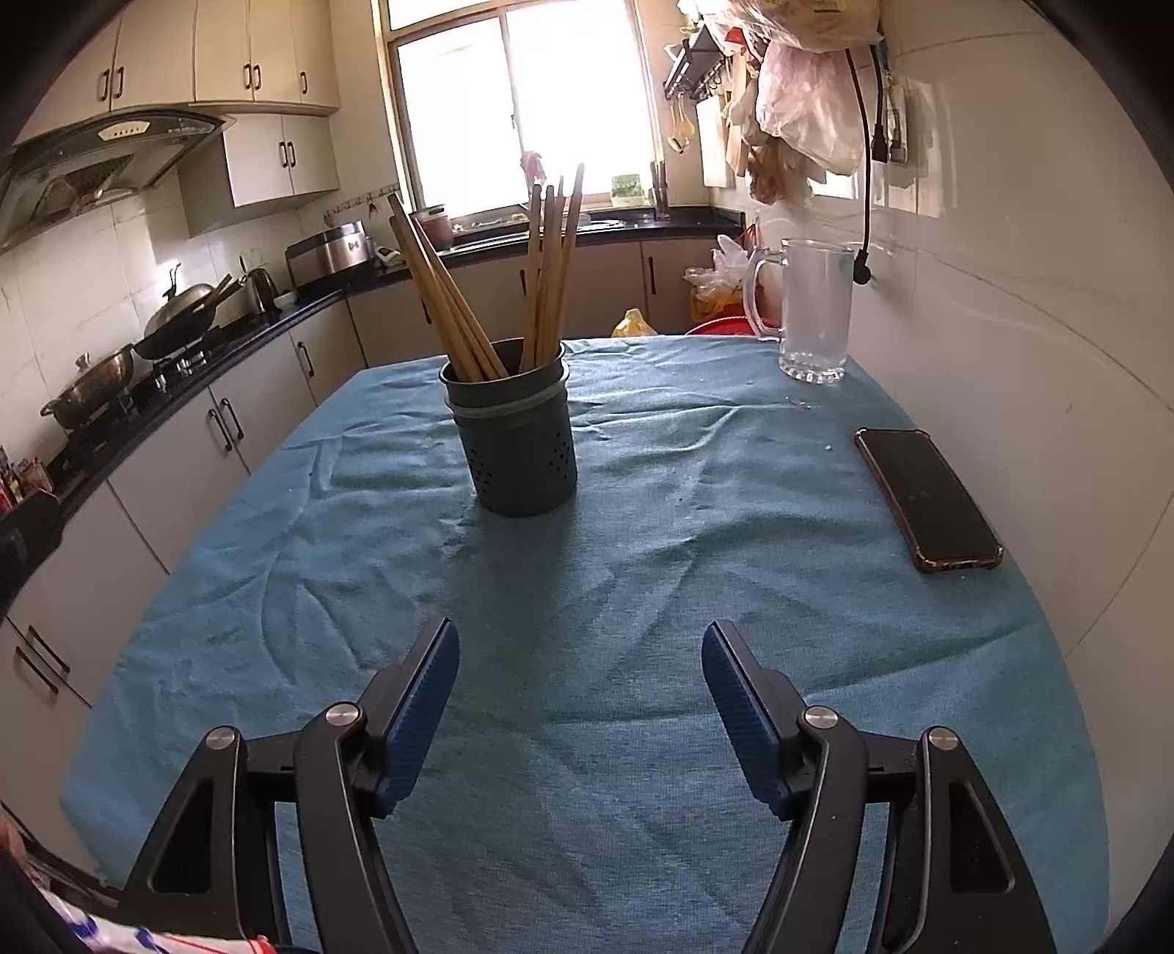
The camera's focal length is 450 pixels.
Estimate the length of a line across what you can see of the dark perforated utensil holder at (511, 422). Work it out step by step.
Actual size ~ 7.1 cm
Opposite edges: (462, 444), (570, 426)
Apparent size = sqrt((570 - 462)**2 + (444 - 426)**2) = 109 px
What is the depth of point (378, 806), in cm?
6.0
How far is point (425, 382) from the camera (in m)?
0.539
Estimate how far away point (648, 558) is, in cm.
26.7
